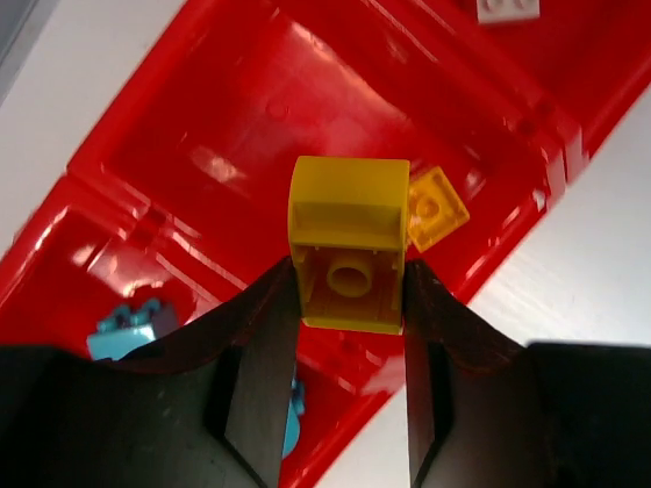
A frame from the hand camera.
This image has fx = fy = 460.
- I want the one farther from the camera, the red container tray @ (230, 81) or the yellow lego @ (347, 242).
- I think the red container tray.
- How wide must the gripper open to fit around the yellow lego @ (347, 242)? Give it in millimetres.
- The yellow lego @ (347, 242): about 31 mm.
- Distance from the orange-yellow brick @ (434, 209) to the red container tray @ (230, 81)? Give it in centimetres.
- Looks like 12.2 cm.
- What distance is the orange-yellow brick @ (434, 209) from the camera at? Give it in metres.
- Depth: 0.230 m.
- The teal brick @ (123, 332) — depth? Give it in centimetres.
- Approximately 22.0 cm.
